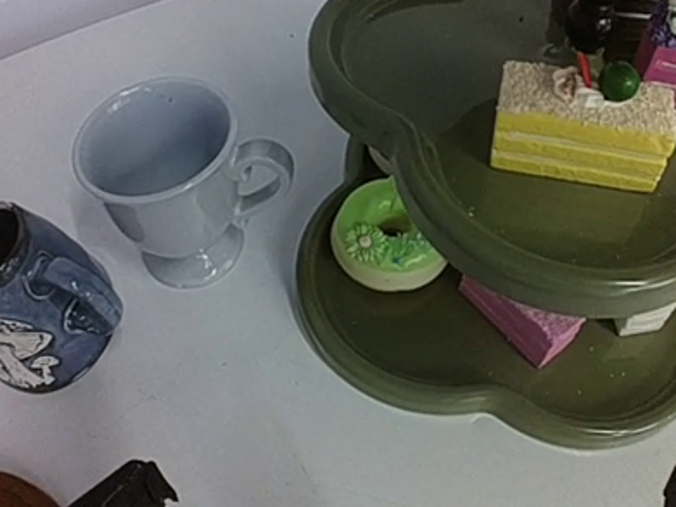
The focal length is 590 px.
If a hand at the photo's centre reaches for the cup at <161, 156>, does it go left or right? left
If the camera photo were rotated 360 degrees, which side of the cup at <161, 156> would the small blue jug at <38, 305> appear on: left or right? left
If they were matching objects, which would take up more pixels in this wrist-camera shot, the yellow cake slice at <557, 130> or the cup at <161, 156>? the yellow cake slice
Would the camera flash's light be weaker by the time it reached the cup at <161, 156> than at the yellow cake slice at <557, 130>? yes
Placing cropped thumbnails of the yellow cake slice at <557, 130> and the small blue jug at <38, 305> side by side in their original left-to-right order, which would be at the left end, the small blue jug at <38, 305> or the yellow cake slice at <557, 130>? the small blue jug
